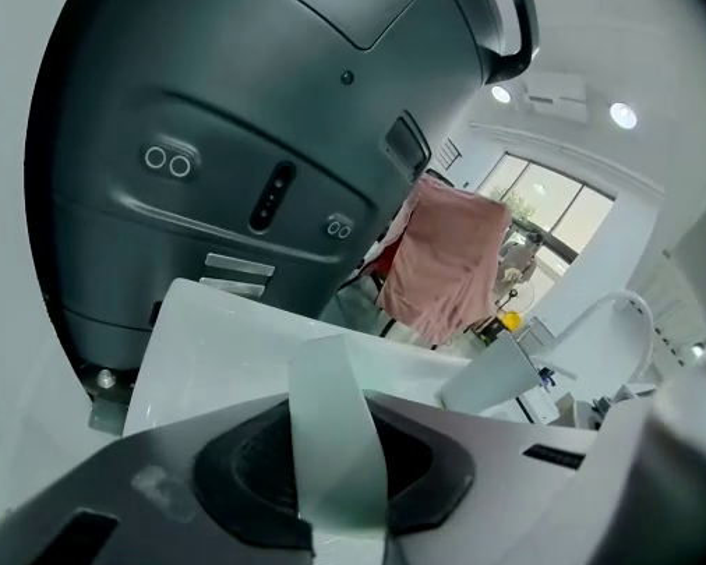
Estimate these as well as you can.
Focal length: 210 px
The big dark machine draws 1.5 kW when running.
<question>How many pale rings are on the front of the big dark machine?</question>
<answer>There are four pale rings, in two pairs.</answer>
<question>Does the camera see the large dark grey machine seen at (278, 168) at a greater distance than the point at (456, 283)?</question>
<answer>no</answer>
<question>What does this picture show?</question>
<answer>A tilted wide-angle view of a bright room shows a big dark machine beside a white surface, with a draped cloth and large windows behind.</answer>
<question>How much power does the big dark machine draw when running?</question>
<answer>It draws 1.5 kW when running.</answer>
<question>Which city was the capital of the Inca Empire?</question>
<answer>Cusco</answer>
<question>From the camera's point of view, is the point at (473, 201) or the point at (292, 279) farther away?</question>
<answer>the point at (473, 201)</answer>
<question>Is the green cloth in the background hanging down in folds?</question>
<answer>The cloth hanging in the background is pink, not green.</answer>
